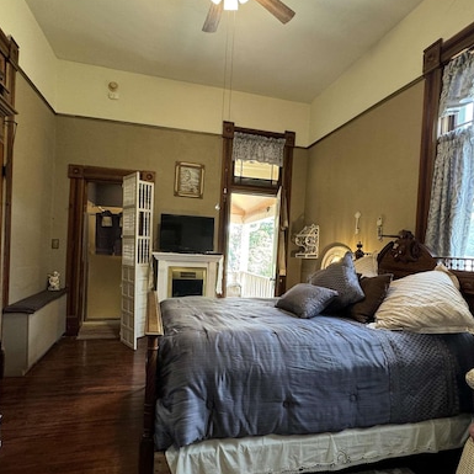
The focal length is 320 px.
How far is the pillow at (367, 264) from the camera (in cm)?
303.4
